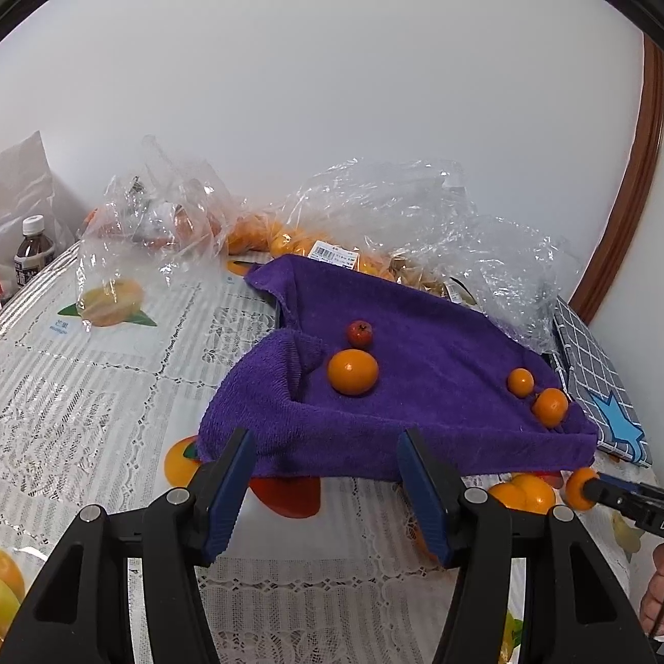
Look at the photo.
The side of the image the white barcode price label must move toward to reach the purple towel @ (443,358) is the right.
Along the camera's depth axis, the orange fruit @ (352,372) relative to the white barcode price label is closer.
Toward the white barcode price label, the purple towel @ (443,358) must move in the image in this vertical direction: up.
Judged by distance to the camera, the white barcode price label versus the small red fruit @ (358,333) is farther.
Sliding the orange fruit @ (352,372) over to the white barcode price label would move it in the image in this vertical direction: up.
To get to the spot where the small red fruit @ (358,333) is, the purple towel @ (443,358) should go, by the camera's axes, 9.4 centimeters to the left, 2.2 centimeters up and 4.9 centimeters back.
